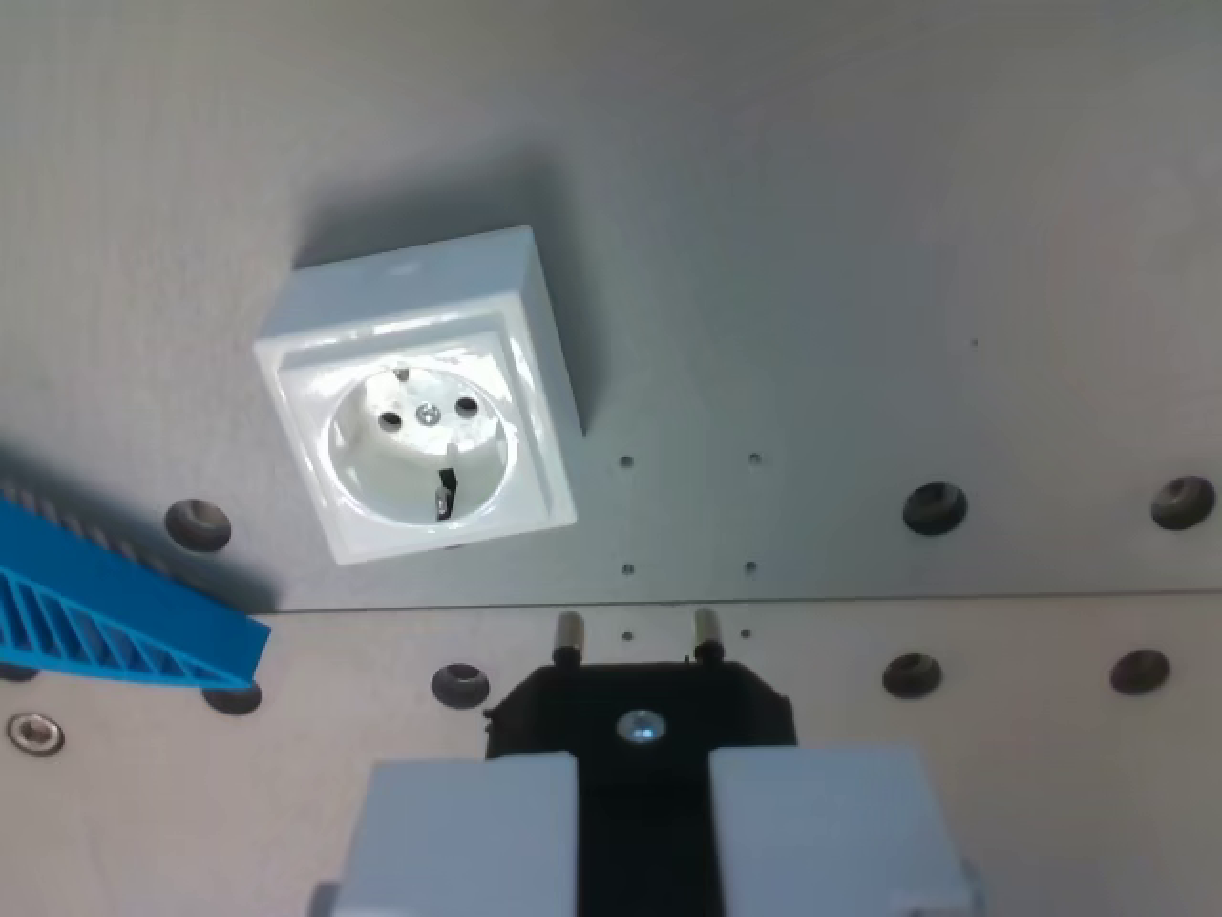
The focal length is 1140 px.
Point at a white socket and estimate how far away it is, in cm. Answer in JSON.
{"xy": [413, 362], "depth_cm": 25.4}
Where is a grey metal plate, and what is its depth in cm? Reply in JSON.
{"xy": [881, 247], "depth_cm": 29.5}
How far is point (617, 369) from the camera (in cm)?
31.0
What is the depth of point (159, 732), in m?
0.37
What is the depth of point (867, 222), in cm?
29.1
